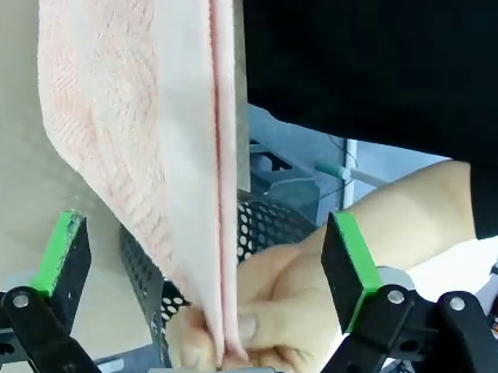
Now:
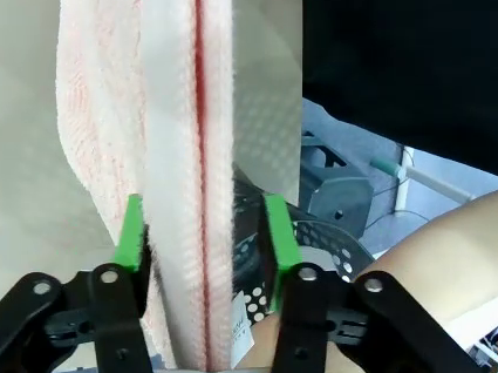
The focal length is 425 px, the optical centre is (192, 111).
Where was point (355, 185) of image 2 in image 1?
[302, 187]
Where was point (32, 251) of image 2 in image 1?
[9, 253]
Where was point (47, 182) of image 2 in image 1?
[21, 185]
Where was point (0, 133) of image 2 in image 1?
out of view
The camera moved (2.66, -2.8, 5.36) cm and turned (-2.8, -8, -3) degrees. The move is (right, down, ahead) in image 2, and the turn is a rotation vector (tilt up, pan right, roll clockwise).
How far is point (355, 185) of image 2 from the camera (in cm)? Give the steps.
In image 1: (302, 187)
Lens distortion: too large to triangulate
Depth ~ 128.7 cm
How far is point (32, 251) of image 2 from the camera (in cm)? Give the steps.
In image 1: (9, 253)
Lens distortion: too large to triangulate
Depth ~ 53.2 cm
